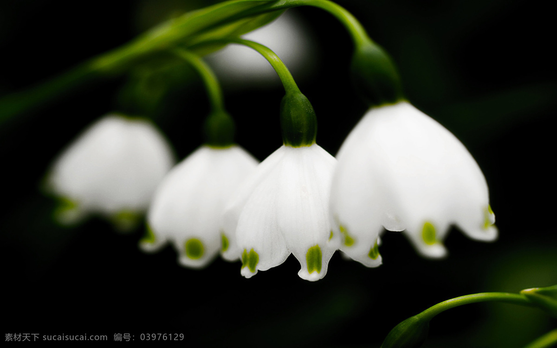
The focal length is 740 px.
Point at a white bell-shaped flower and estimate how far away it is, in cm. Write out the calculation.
Pixel: (406, 185)
Edges: (336, 170), (488, 202)
Size in the image = sqrt((488 - 336)**2 + (202 - 170)**2) = 155 px
Physical size ~ 1.6 cm
Depth = focal length * physical size / size in the image = 740 * 1.6 / 155 = 7.6 cm
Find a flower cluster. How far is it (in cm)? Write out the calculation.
Pixel: (284, 182)
Edges: (50, 185), (482, 175)
Size in the image = sqrt((482 - 50)**2 + (185 - 175)**2) = 432 px
Physical size ~ 4.9 cm
Depth = focal length * physical size / size in the image = 740 * 4.9 / 432 = 8.4 cm
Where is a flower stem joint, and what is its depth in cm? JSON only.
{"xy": [375, 75], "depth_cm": 8.2}
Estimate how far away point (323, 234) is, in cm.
8.2
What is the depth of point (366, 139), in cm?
7.9
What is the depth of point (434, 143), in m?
0.078
